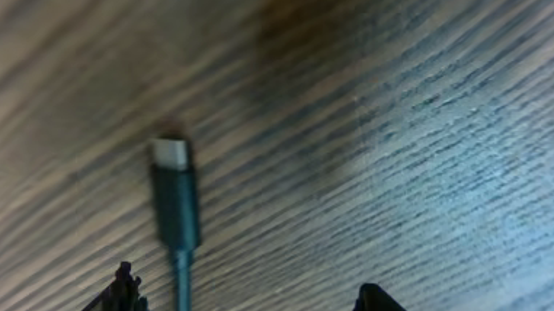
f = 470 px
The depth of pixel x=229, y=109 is 10.6 cm.
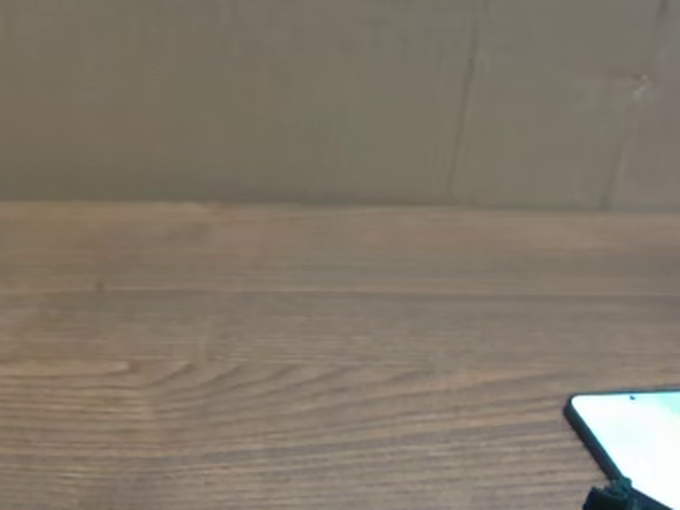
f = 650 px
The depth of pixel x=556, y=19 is 57.9 cm.
